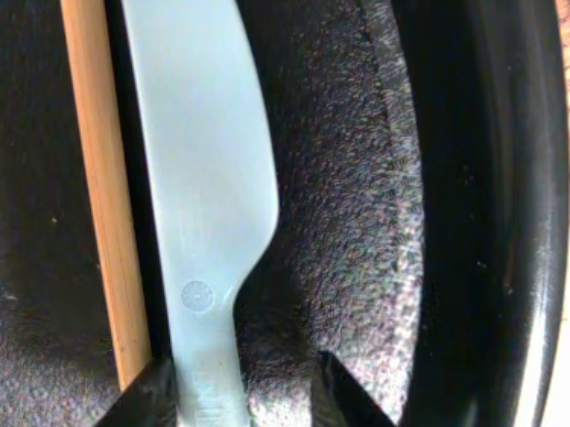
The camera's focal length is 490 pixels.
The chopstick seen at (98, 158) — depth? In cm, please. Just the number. 8.8
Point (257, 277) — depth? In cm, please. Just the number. 9.9
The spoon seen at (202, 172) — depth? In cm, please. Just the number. 9.0
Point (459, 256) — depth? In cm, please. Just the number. 9.8
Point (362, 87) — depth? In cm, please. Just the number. 9.1
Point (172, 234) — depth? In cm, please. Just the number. 9.1
